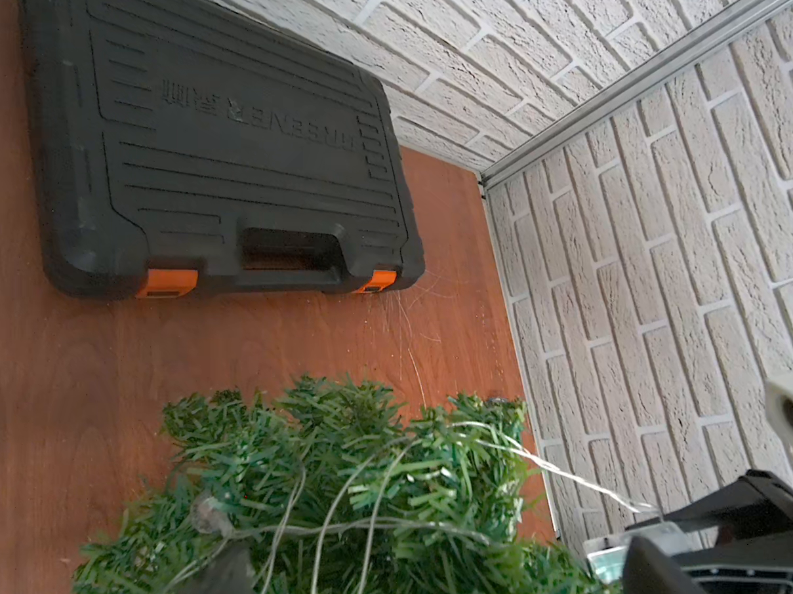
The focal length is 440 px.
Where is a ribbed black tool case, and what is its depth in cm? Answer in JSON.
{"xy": [216, 147], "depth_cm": 39.9}
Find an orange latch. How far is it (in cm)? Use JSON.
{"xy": [168, 283], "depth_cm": 35.6}
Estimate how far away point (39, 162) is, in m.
0.320
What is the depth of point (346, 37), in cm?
53.8
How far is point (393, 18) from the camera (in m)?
0.527
